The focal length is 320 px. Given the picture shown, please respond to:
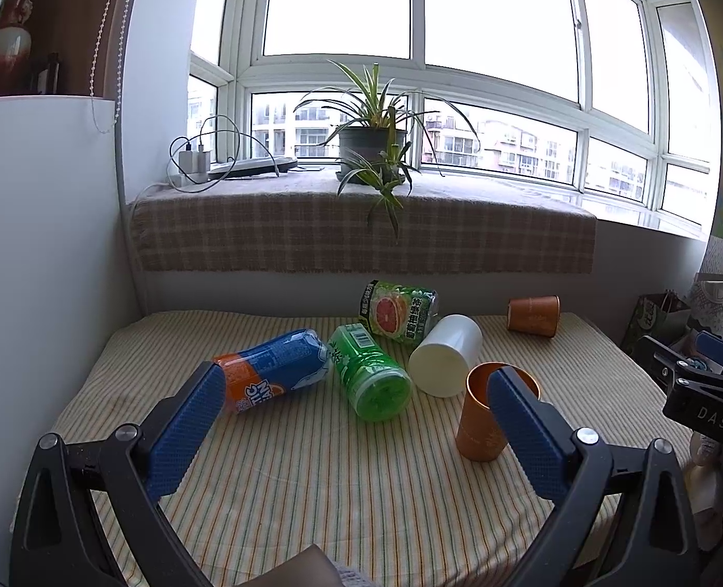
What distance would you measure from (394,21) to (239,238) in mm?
1134

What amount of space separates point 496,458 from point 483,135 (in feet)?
4.312

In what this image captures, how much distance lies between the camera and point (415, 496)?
24.3cm

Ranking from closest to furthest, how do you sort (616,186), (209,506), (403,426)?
(209,506) < (403,426) < (616,186)

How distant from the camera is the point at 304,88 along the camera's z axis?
1031 mm

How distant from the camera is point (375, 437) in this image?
308mm

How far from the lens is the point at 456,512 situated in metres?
0.225

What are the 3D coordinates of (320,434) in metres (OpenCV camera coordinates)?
(-0.041, 0.147, 0.306)

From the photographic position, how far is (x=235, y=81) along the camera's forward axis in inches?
37.31

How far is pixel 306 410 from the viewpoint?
33.4 centimetres

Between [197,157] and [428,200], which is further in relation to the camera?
[197,157]

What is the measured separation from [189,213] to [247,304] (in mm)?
193

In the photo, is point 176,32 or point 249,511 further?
point 176,32

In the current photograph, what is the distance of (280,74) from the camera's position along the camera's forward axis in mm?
971

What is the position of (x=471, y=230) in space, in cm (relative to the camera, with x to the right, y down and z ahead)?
(19.3, -10.8, 52.8)

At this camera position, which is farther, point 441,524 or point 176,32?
point 176,32

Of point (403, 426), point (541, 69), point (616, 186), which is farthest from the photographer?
point (616, 186)

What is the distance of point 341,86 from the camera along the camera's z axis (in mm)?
1037

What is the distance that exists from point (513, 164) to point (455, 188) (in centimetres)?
89.6

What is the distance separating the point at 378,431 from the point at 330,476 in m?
0.075

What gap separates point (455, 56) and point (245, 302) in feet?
4.179

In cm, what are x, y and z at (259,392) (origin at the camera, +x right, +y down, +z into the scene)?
(-10.5, 10.3, 30.8)

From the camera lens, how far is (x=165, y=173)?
584mm
